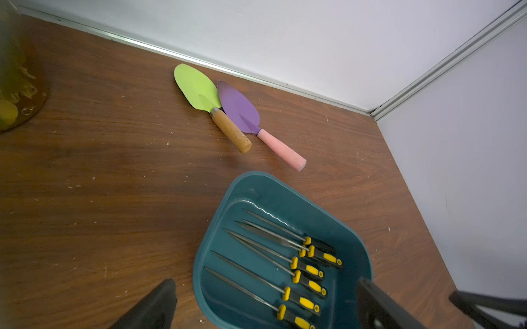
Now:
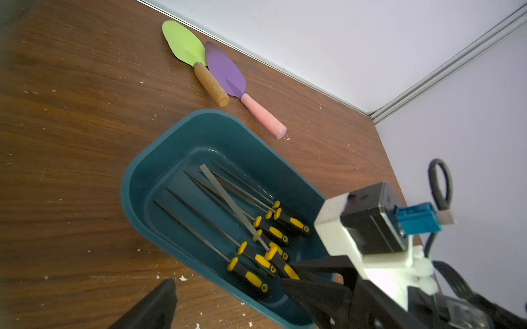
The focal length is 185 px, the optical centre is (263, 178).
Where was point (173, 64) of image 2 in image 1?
[190, 113]
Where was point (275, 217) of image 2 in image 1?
[309, 255]
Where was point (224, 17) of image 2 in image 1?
[229, 49]
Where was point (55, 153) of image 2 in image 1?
[110, 244]
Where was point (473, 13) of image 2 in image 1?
[473, 13]
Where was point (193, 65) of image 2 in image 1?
[209, 111]
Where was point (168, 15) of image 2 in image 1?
[174, 55]
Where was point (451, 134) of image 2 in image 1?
[454, 131]
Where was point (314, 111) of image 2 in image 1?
[322, 126]
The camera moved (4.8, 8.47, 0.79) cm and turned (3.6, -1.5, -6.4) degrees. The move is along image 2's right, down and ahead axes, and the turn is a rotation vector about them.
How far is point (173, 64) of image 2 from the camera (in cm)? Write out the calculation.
In image 1: (190, 113)
Lens distortion: small, but non-square pixels can throw off triangulation
Depth ~ 30.8 cm
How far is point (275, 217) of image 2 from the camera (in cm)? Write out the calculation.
In image 1: (309, 255)
Lens distortion: small, but non-square pixels can throw off triangulation
Depth ~ 27.1 cm
